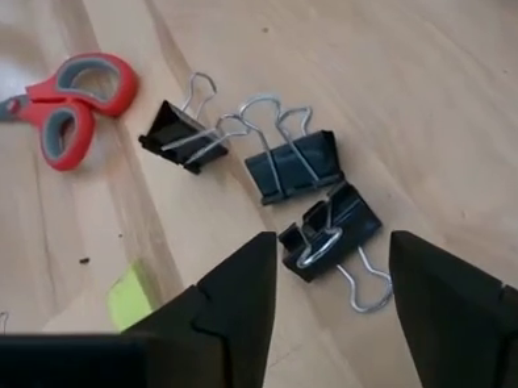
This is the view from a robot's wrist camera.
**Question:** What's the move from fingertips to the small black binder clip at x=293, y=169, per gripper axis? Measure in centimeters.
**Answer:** left 1.0, up 0.3 and forward 5.1

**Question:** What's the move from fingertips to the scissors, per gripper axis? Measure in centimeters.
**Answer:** left 14.7, up 0.7 and forward 14.8

